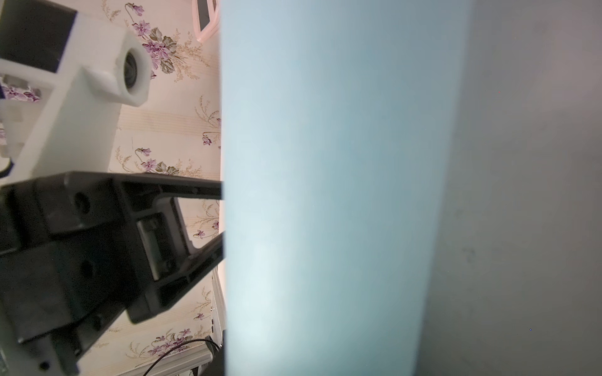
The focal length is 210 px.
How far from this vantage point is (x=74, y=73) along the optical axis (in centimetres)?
9.1

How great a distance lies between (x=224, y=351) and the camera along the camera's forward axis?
69mm

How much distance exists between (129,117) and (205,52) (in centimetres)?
18.9

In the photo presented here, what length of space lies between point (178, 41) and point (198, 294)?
21.59 inches

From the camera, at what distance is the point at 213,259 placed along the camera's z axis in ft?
0.362

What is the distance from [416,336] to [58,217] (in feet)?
0.415

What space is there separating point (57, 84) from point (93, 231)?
0.190 ft

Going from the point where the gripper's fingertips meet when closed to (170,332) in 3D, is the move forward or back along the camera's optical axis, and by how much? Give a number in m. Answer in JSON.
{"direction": "back", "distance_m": 0.022}

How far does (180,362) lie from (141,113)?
18.31 inches

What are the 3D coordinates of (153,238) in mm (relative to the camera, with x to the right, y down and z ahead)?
(-69, 22, 96)

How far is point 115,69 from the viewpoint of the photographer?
9.7 cm

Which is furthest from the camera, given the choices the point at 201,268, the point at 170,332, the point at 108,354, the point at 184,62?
the point at 108,354

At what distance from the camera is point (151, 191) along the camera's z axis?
100 millimetres

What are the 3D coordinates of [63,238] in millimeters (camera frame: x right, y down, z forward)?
(-83, 17, 73)

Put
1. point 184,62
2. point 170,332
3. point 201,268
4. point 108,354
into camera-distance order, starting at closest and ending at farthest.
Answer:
point 170,332 → point 201,268 → point 184,62 → point 108,354

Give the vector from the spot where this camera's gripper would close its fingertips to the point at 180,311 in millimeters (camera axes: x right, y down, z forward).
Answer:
(-319, 251, 451)

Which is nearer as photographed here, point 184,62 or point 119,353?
point 184,62

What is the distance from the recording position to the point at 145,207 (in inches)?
3.85

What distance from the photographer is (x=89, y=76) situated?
0.094 metres

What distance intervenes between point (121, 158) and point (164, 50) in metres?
0.212

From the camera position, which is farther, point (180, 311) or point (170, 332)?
point (180, 311)

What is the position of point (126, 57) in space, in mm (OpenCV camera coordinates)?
(-85, -58, 101)

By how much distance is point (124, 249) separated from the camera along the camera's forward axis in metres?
0.091

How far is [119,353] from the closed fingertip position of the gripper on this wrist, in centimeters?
68.1

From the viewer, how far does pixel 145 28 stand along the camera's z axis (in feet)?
1.245

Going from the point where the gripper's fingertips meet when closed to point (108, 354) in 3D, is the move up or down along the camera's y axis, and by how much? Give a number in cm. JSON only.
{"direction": "down", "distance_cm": 31.6}
